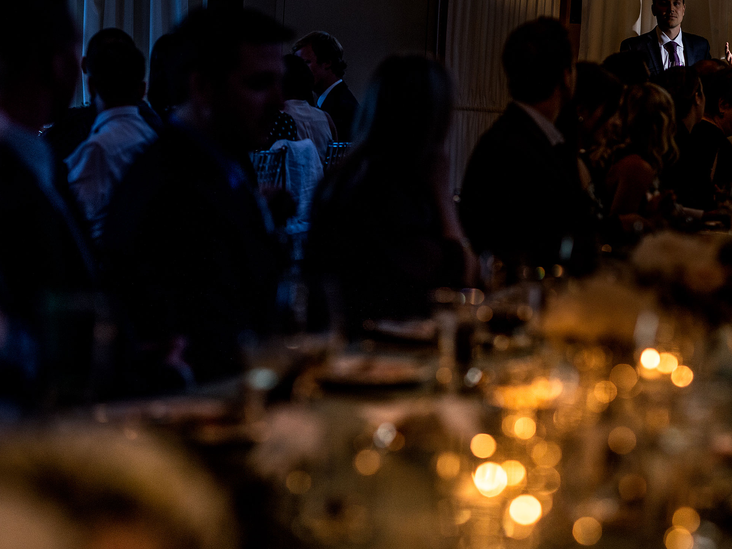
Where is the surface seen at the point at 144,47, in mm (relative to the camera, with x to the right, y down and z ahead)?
(-1511, -1551, 7050)

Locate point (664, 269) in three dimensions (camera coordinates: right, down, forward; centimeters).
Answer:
(59, -1, 203)

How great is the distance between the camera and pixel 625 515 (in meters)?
1.16

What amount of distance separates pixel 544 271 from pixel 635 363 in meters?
0.87

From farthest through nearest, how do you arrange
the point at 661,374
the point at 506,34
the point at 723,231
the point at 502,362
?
1. the point at 506,34
2. the point at 723,231
3. the point at 502,362
4. the point at 661,374

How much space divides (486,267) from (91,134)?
2201 millimetres

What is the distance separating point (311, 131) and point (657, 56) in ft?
13.9

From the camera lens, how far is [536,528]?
3.66ft

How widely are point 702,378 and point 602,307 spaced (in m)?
0.19

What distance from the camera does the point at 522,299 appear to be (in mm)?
2121

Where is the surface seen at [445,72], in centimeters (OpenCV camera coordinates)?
(24, -61, 310)

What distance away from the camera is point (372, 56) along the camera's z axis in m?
8.82

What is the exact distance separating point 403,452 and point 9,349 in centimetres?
80

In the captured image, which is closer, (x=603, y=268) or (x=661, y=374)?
(x=661, y=374)

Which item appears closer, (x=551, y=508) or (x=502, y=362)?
(x=551, y=508)

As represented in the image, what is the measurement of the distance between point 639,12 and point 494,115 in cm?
213

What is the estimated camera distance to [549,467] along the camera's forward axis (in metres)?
1.26

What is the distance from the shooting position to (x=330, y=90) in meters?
7.24

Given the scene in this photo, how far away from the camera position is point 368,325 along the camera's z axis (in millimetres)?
2364

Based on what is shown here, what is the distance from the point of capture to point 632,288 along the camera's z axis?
1.82 metres

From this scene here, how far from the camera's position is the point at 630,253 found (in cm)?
250

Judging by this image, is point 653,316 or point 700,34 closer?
point 653,316

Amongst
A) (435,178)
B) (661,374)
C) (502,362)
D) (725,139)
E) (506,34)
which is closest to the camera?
(661,374)
